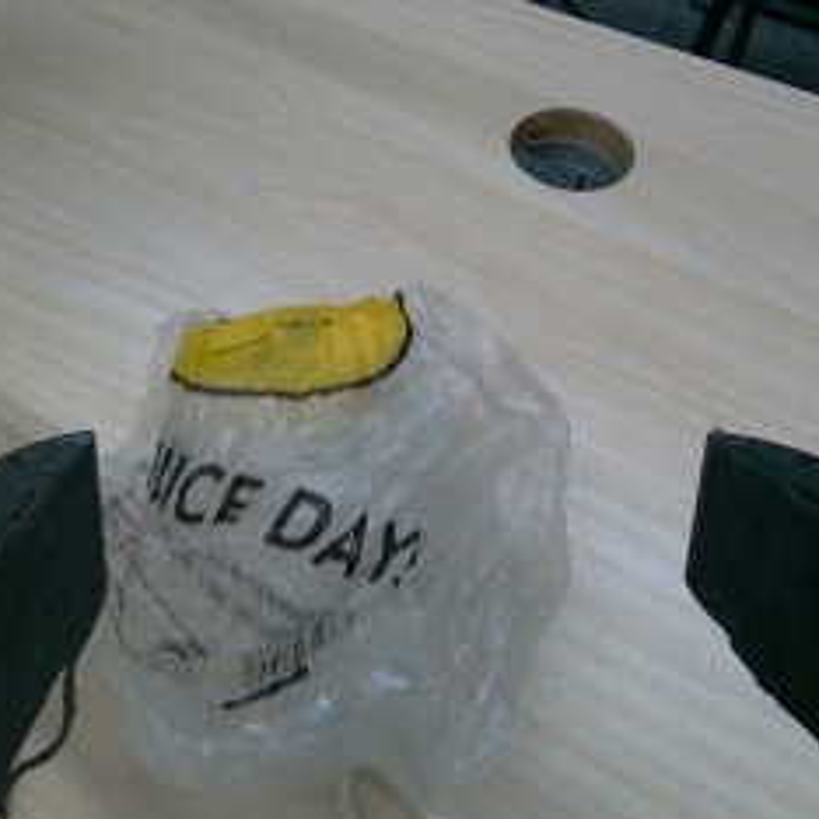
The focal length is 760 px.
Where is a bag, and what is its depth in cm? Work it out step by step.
Position in the image: (337, 467)
Endpoints: (324, 782), (341, 310)
Size in pixels = √((341 - 324)² + (782 - 310)²) = 472 px
Actual size ≈ 9.9 cm
Depth = focal length × actual size / size in pixels = 760 × 9.9 / 472 = 15.9 cm
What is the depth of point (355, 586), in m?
0.150
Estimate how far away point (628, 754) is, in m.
0.194
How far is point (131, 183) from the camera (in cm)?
30.4
